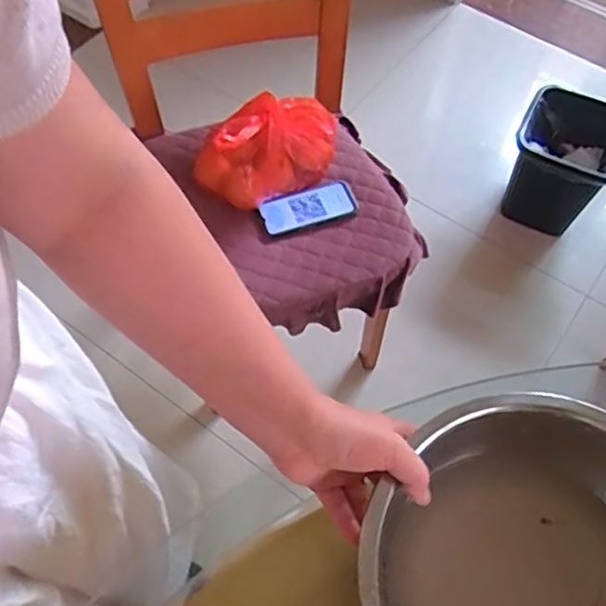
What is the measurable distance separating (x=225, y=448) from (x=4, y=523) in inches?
34.30

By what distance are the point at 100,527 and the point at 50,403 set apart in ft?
0.80

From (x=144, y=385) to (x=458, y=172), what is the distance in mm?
1028

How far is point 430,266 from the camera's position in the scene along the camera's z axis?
183.8 cm

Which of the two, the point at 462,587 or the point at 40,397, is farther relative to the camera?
the point at 462,587

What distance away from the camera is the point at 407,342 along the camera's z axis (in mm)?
1448

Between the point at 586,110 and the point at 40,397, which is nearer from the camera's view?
the point at 40,397

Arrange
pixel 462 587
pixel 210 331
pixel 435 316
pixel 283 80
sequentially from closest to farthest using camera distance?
pixel 210 331 → pixel 462 587 → pixel 283 80 → pixel 435 316

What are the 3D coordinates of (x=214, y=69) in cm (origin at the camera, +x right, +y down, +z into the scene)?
(-24.6, -64.7, 178.3)

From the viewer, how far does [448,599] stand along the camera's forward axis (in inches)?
20.73

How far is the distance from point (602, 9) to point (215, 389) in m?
2.18

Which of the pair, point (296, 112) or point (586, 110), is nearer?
point (296, 112)

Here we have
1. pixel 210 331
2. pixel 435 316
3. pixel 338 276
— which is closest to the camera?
pixel 210 331

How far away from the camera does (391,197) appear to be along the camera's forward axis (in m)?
1.10

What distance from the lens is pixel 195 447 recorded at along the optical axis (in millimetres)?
1325

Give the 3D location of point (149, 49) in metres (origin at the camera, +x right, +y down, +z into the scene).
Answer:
(-0.270, -0.446, 1.130)

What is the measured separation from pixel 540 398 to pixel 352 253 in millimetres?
585

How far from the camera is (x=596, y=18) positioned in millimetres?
2121

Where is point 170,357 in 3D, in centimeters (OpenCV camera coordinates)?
(-8.5, 3.5, 41.2)

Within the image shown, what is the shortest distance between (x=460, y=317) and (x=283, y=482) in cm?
83.9

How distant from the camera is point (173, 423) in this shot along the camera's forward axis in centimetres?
135.4

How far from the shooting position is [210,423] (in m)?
1.34

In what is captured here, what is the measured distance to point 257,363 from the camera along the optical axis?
0.40 meters
